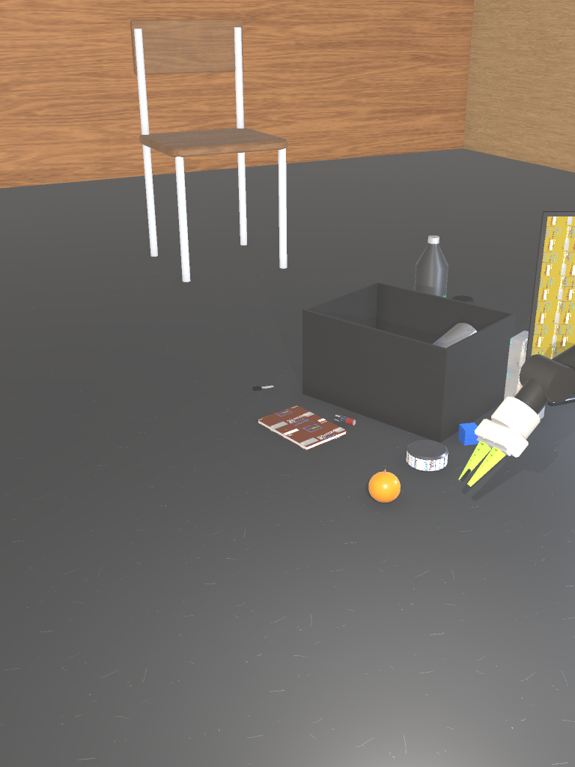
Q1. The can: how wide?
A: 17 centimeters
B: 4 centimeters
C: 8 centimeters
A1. C

